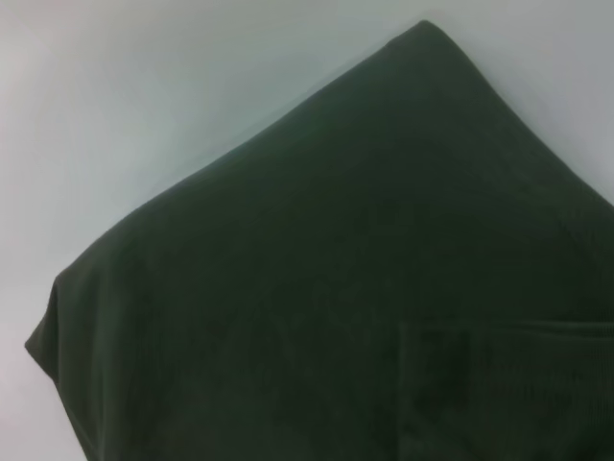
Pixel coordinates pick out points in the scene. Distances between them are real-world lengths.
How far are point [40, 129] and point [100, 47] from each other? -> 0.059 meters
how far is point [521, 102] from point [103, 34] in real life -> 0.242 meters
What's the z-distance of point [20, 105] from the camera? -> 0.347 meters
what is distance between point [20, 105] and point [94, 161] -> 0.072 meters
